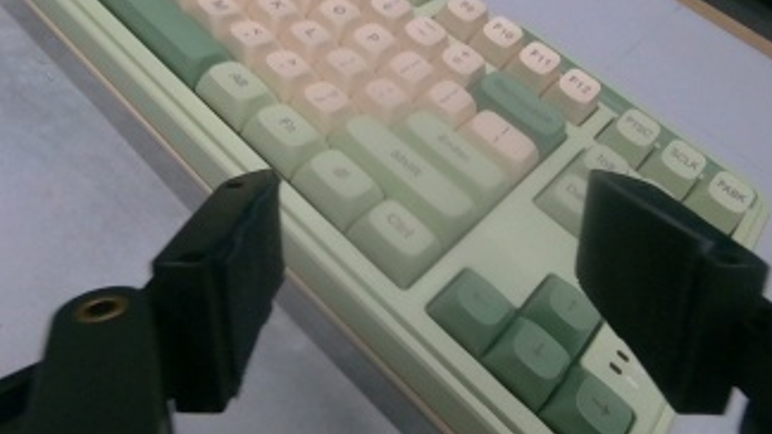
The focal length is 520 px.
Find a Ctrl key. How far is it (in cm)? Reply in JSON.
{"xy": [391, 237], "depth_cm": 14.2}
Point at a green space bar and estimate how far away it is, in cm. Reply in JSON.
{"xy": [167, 29], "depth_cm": 17.2}
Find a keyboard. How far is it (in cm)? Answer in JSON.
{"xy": [277, 32], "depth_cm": 18.9}
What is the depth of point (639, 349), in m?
0.085
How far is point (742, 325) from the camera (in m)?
0.072
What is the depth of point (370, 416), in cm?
13.9
